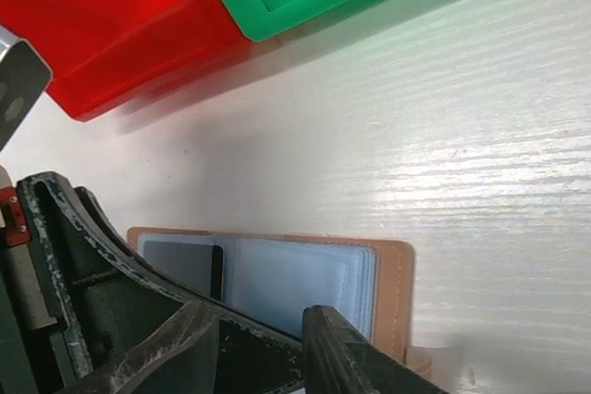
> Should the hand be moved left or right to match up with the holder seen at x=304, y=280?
Right
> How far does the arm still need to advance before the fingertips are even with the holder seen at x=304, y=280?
5.7 cm
